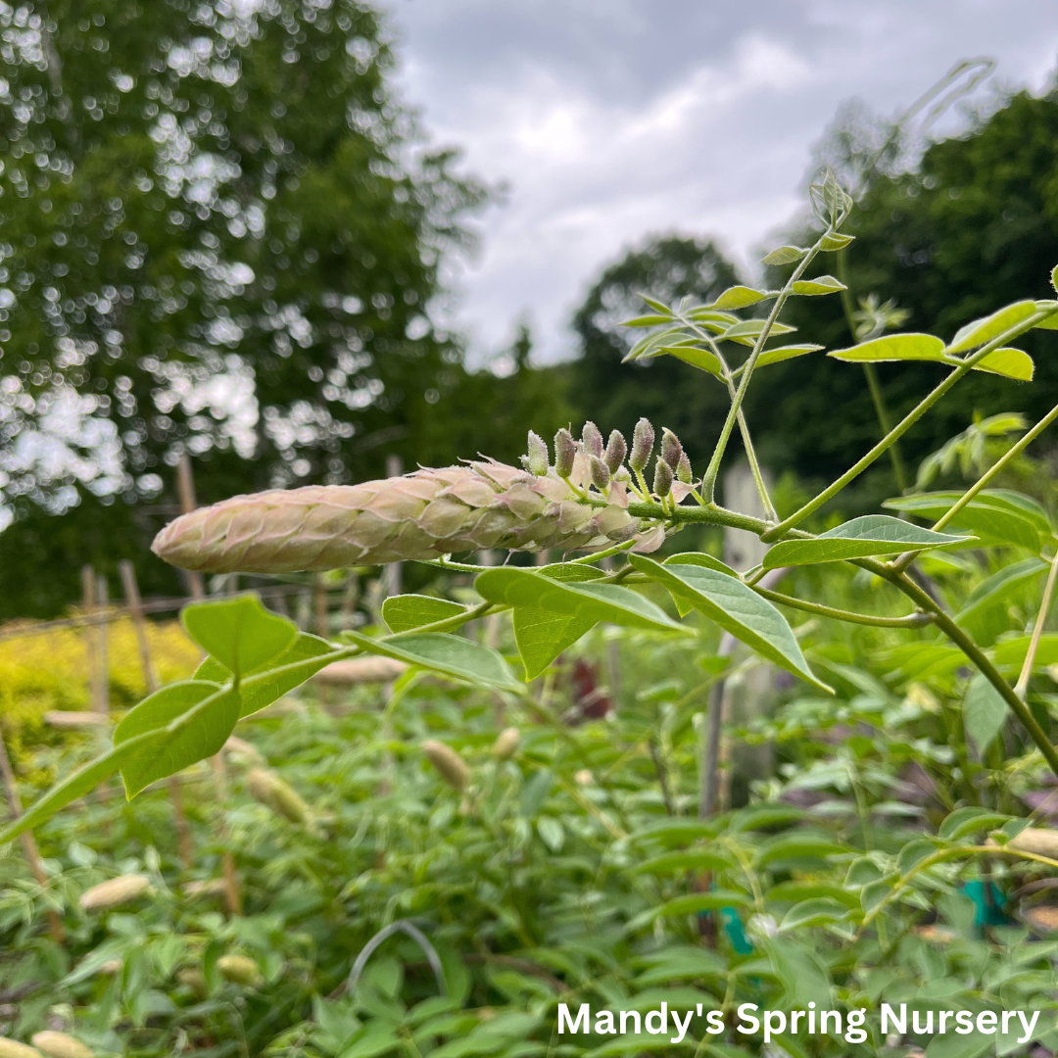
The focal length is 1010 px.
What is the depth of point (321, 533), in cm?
20.1
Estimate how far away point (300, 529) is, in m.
0.20
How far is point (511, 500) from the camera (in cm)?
21.4
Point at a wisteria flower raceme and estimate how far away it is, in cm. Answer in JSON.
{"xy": [402, 521], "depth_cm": 20.6}
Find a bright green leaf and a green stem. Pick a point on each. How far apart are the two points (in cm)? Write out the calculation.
Bright green leaf: pixel (733, 611), depth ≈ 19.8 cm
Green stem: pixel (748, 372), depth ≈ 24.7 cm
Gap across the image ≈ 5.6 cm
Depth gap = 24.7 − 19.8 = 4.9 cm
Distance = √(gap across the image² + depth gap²) = √(5.6² + 4.9²) = 7.4 cm
